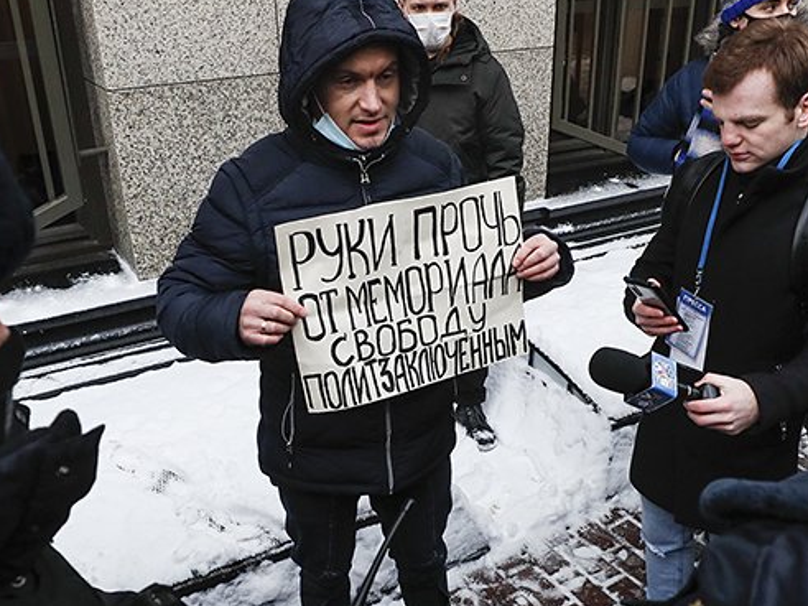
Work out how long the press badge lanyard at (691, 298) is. 1.7 feet
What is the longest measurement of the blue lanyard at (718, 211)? 1.2 feet
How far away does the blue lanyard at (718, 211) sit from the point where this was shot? 6.9 feet
